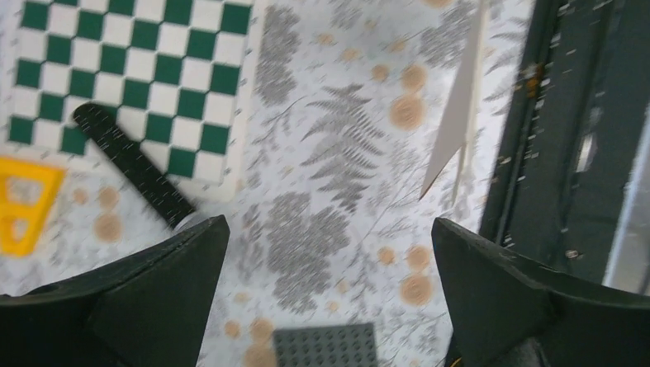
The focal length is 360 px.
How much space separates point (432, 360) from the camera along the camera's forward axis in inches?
17.21

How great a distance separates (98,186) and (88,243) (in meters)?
0.078

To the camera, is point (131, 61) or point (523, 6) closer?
point (523, 6)

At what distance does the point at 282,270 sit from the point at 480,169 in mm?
269

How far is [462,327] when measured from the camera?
11.9 cm

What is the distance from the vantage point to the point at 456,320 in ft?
0.412

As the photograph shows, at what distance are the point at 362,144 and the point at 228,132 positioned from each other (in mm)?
167

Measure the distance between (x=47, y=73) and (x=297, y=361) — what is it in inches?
19.24

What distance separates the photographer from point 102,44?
44.8 centimetres

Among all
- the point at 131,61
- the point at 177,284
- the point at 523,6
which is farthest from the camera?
the point at 131,61

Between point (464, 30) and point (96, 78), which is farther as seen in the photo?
point (96, 78)

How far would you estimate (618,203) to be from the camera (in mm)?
398

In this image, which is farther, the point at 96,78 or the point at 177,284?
the point at 96,78

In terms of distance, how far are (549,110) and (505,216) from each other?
0.132 m

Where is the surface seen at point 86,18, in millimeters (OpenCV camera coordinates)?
(-301, -209, 448)

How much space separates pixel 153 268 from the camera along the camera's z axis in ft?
0.308

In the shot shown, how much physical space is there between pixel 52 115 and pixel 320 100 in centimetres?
35.0

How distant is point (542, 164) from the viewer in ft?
1.335

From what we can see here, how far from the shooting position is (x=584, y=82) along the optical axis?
1.296 ft

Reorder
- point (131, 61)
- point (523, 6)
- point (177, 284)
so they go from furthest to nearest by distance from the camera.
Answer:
1. point (131, 61)
2. point (523, 6)
3. point (177, 284)

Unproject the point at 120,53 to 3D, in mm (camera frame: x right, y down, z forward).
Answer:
(-258, -164, 447)

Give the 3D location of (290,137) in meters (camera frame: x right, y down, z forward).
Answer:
(-0.042, -0.056, 0.435)

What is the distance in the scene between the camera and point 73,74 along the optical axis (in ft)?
1.494
